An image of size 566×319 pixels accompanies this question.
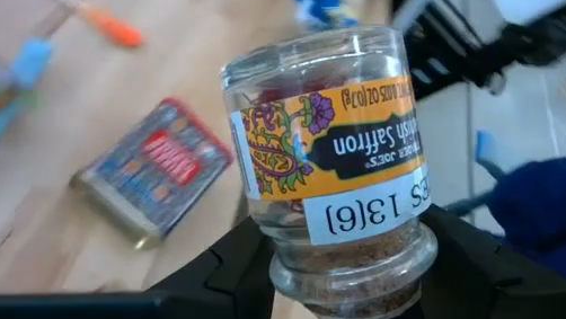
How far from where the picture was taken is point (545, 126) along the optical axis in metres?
3.547

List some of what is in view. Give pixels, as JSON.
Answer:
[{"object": "small glass saffron jar", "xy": [330, 160]}]

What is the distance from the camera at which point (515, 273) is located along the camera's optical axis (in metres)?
0.061

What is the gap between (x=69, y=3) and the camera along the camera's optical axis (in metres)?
0.281

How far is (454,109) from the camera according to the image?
256.1 centimetres

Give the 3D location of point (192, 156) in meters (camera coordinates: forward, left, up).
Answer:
(0.253, 0.061, 0.002)

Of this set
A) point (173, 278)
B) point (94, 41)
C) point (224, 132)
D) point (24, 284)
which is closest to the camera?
point (173, 278)

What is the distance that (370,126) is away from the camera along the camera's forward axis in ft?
0.216

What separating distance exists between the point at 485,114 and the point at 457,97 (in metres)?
0.399

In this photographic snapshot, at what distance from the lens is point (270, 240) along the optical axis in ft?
0.270

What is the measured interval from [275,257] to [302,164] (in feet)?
0.086

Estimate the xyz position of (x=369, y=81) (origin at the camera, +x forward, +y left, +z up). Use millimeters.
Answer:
(65, -16, 14)

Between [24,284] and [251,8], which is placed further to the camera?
[251,8]

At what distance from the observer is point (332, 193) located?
6.6 centimetres

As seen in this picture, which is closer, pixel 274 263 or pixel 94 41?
pixel 274 263

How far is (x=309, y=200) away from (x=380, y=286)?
2.2 centimetres

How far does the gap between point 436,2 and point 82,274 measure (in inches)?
27.30

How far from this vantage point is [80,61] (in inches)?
10.76
